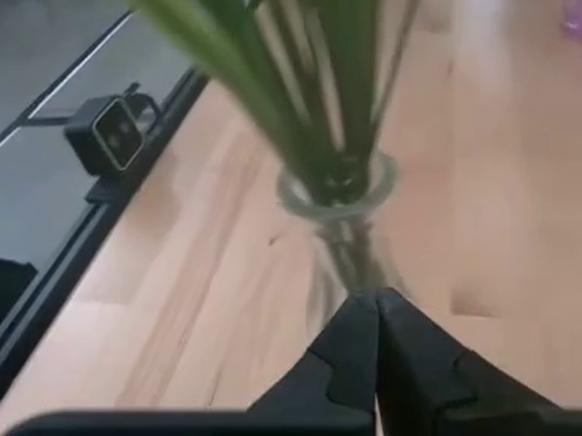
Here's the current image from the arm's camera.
hey which is further back, pixel (51, 24) or pixel (66, 343)
(1) pixel (66, 343) (2) pixel (51, 24)
(2)
Can you tell me which is farther away, pixel (89, 388) or pixel (110, 41)?
(1) pixel (89, 388) (2) pixel (110, 41)
(2)
Which has more distance from the camera: pixel (440, 23) or pixel (432, 301)?
(1) pixel (440, 23) (2) pixel (432, 301)
(1)
How far is pixel (221, 372) from pixel (66, 343)?
(1) 0.099m (2) 0.055m (3) 0.179m (4) 0.323m
(1)
